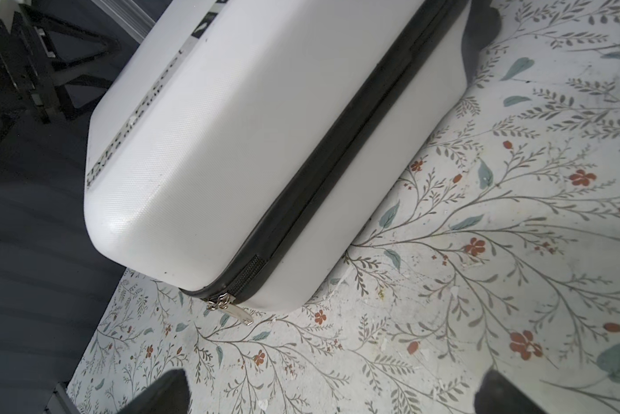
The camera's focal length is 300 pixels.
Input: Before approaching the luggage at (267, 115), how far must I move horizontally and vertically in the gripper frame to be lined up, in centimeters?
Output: left 4, up 6
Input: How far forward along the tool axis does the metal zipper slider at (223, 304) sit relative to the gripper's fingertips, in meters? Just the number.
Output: 0.12
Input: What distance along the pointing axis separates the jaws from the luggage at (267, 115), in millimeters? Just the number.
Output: 130
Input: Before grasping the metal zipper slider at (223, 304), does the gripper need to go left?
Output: Yes.
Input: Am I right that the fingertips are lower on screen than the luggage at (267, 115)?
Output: Yes.
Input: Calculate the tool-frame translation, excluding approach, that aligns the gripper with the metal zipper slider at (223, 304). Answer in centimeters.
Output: left 8, down 7
